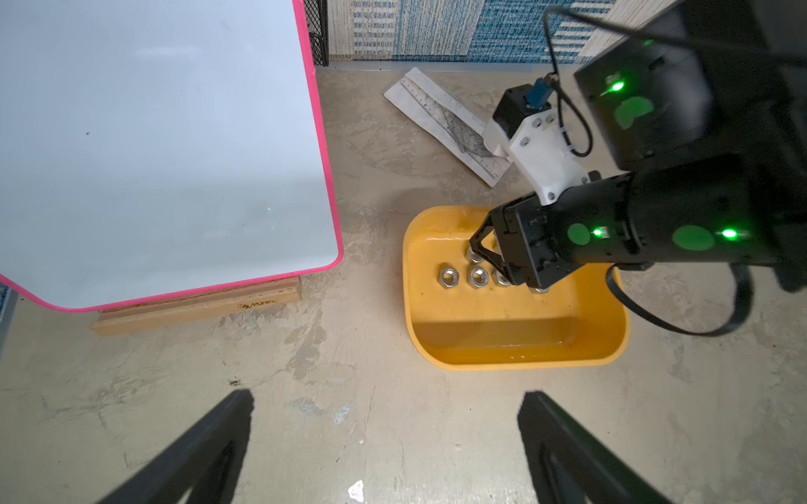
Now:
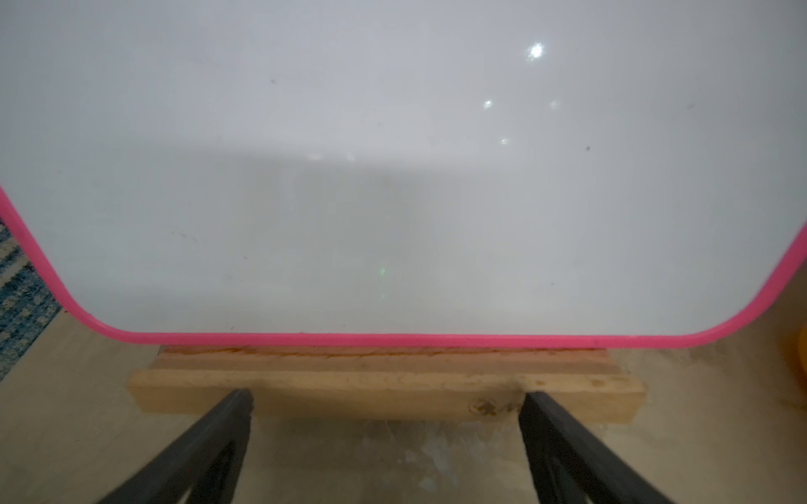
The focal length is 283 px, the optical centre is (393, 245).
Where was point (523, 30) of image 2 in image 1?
[194, 208]
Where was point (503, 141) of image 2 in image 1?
[207, 231]
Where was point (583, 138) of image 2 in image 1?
[234, 227]
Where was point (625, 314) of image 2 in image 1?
[294, 265]
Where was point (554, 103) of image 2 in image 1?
[217, 221]
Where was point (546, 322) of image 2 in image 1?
[267, 272]
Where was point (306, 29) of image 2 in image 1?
[117, 217]
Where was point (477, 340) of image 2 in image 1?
[243, 283]
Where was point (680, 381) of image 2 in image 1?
[359, 276]
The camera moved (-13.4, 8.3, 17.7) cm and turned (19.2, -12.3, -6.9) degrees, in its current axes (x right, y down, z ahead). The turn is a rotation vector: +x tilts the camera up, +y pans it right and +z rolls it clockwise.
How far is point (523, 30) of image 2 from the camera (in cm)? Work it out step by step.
In image 1: (194, 208)
Lens distortion: small, but non-square pixels can throw off triangulation
Estimated depth ~ 6.6 cm
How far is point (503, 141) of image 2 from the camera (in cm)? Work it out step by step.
In image 1: (207, 231)
Lens distortion: small
Without the rotation = (207, 231) rotated by (-19.2, 12.3, 6.9) degrees = (278, 307)
Disparity in x = 278 - 503 = -225 px
Pixels from centre = 278 - 393 = -115 px
Depth = (focal length * move right - pixels from centre * move ahead) / disparity = (283 * (-13.4) - (-115) * 17.7) / (-225) = (-3792.2 - (-2035.5)) / (-225) = -1756.7 / (-225) = 7.8 cm
